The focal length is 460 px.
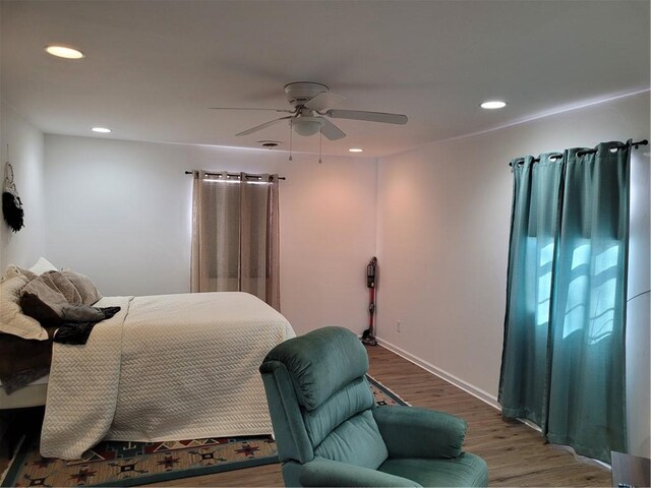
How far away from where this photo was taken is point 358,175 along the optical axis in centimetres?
594

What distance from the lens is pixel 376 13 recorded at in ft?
5.80

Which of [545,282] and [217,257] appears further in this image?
[217,257]

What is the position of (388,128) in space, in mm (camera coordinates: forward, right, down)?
(4020, 544, -1003)

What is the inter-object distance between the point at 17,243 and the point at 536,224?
13.4ft

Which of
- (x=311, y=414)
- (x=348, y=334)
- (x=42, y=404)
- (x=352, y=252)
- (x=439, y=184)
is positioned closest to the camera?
(x=311, y=414)

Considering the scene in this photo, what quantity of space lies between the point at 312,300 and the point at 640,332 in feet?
12.1

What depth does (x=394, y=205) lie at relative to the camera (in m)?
5.66

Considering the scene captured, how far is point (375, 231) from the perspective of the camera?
20.0ft

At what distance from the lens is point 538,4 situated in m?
1.68

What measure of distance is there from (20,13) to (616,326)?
3439mm

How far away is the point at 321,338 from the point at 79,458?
193cm

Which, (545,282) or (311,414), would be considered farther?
(545,282)

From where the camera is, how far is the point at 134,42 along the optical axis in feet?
6.91

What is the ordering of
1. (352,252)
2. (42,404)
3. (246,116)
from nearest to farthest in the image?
(42,404) < (246,116) < (352,252)

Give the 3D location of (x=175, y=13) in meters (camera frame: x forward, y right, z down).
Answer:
(1.80, -0.58, -0.90)

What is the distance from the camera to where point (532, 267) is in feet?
11.4

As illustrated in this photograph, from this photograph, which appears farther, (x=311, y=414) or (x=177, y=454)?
(x=177, y=454)

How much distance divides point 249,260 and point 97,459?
9.11 feet

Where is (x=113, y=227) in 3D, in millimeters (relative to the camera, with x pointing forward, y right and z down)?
(5016, -2300, -182)

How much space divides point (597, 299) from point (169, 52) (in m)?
2.87

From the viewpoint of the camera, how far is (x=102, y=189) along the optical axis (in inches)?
196

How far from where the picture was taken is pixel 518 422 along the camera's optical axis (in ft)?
11.9
